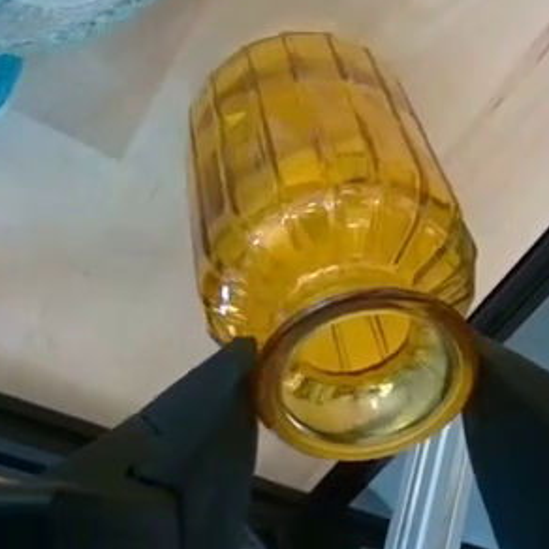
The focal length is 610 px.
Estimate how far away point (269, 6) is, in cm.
16.9
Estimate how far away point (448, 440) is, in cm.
23.3
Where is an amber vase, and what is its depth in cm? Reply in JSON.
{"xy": [333, 266], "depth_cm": 10.2}
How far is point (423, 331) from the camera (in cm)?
9.8
